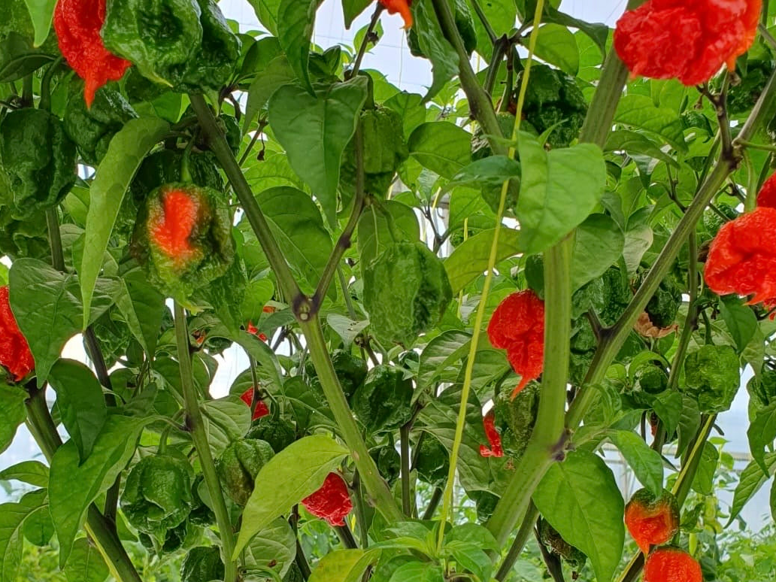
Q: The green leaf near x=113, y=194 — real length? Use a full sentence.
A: End to end, the green leaf near x=113, y=194 spans about 7.7 centimetres.
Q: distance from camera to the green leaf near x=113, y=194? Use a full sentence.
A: In camera coordinates, the green leaf near x=113, y=194 has a depth of 50.2 centimetres.
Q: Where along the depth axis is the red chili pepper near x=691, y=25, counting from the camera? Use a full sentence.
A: Looking through the camera, the red chili pepper near x=691, y=25 is about 47.3 centimetres away.
